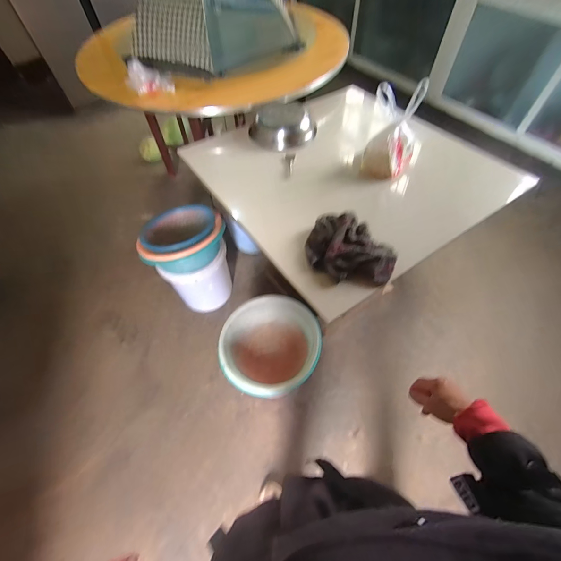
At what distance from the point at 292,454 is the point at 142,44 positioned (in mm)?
1602

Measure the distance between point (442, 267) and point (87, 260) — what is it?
1.899 meters

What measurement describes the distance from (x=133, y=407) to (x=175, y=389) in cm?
17.7

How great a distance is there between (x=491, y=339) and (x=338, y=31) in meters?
1.567

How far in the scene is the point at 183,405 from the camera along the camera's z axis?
3.970 feet

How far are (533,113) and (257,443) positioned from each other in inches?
92.05

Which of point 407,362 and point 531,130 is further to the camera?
point 531,130

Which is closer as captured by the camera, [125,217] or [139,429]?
[139,429]

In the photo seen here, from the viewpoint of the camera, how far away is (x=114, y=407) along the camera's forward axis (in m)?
1.221

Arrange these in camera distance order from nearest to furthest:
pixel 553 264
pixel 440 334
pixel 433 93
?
1. pixel 440 334
2. pixel 553 264
3. pixel 433 93

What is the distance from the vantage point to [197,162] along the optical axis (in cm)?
94.2

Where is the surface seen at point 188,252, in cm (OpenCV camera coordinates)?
(-34.2, -10.2, 108.9)

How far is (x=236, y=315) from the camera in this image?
1.054 metres

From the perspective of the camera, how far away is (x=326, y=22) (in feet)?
4.339

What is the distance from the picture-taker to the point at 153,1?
3.419 feet

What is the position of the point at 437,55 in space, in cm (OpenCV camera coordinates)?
(105.3, -151.7, 197.6)

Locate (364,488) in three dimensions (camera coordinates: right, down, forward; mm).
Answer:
(119, 295, 416)

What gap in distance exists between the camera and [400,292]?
4.647 feet

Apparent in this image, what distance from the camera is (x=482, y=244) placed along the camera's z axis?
1.546 m

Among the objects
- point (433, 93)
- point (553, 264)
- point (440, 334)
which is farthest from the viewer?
point (433, 93)

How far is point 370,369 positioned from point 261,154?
3.200ft

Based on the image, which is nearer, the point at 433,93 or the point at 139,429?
the point at 139,429

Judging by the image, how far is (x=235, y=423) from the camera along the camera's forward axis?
1.161m
